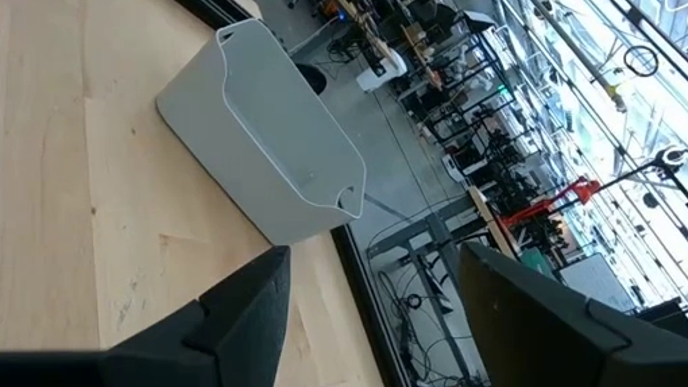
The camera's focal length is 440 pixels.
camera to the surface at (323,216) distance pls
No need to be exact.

About 38 cm.

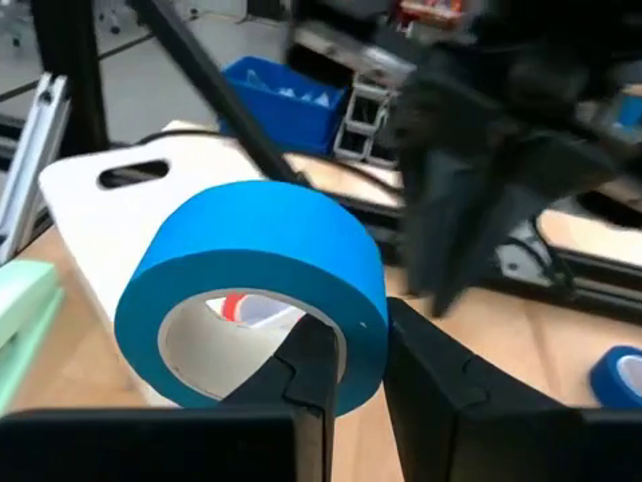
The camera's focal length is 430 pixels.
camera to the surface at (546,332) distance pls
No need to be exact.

About 37 cm.

